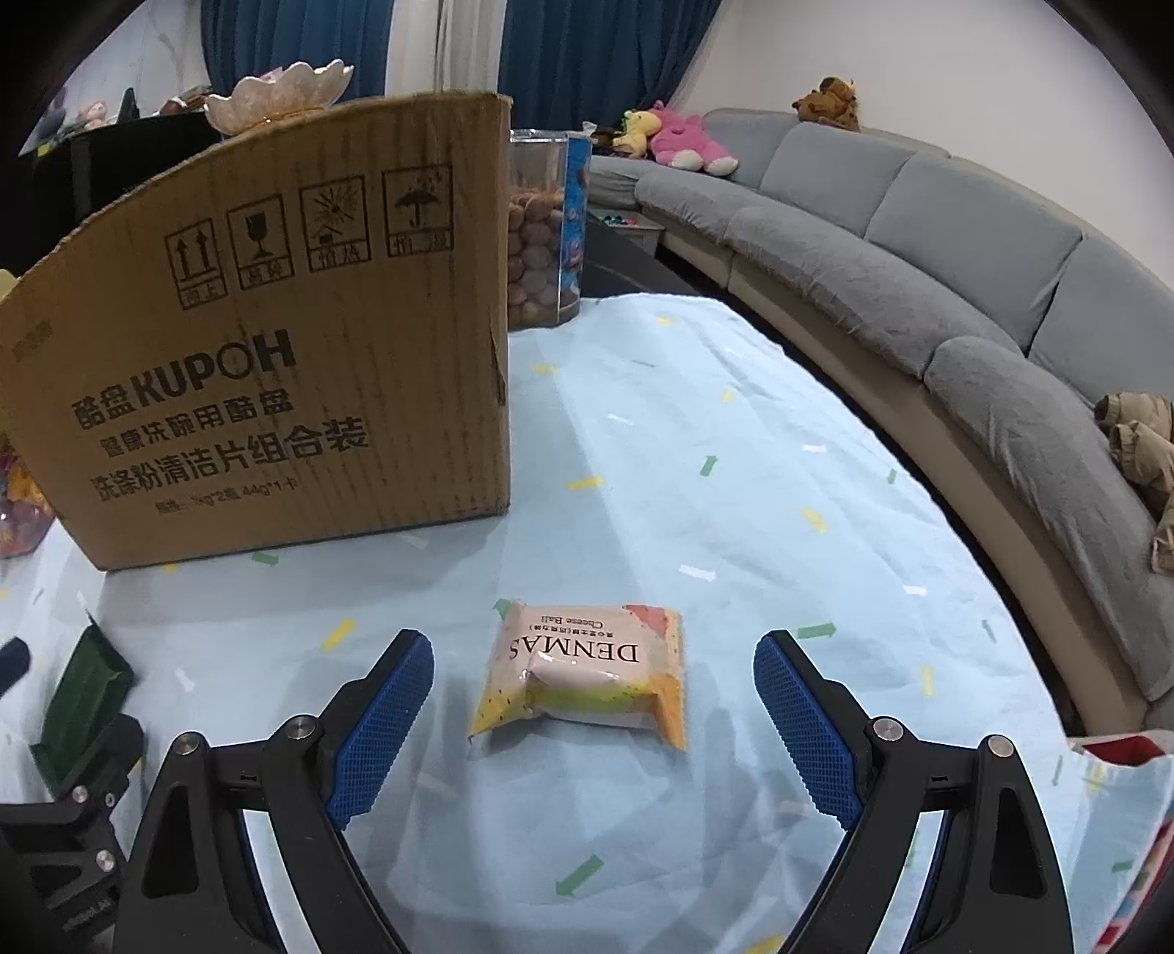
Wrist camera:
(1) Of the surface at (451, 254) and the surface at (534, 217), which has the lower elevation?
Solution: The one that's lower is the surface at (534, 217).
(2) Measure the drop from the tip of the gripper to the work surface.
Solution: To bring its tips level with the work surface, the hand must descend 17 millimeters.
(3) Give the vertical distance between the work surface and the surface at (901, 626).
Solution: The surface at (901, 626) is 0 millimeters above the work surface.
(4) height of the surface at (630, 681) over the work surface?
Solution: The surface at (630, 681) is 27 millimeters above the work surface.
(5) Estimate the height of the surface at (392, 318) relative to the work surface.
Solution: Measured up from the work surface, the surface at (392, 318) is at 90 millimeters.
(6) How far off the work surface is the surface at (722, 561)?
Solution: Measured up from the work surface, the surface at (722, 561) is at 0 millimeters.
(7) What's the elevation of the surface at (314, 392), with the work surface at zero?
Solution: Relative to the work surface, the height of the surface at (314, 392) is 71 millimeters.
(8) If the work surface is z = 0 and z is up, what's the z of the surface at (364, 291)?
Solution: The surface at (364, 291) is 99 millimeters above the work surface.
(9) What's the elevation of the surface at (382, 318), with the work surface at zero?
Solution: Relative to the work surface, the height of the surface at (382, 318) is 90 millimeters.
